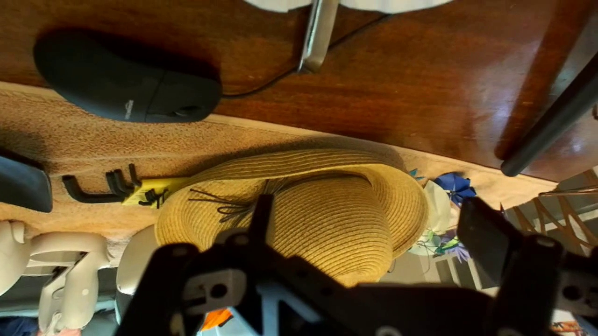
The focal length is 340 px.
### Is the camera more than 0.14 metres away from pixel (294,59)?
yes

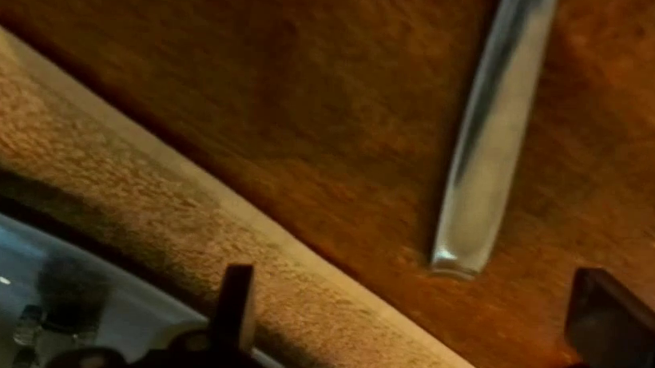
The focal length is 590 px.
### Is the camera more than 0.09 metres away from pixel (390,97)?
yes

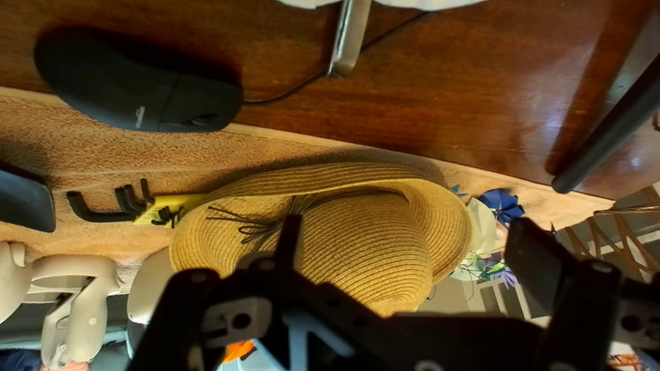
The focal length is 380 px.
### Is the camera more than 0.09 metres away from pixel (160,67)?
yes

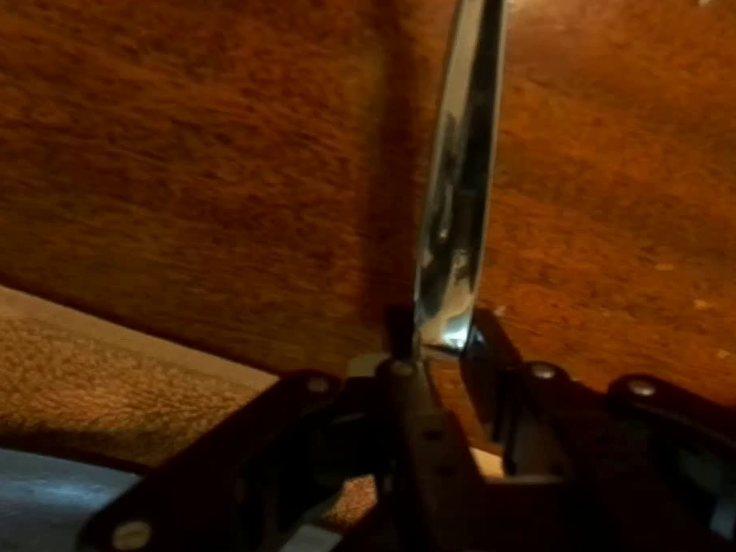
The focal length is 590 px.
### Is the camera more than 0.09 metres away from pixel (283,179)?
yes

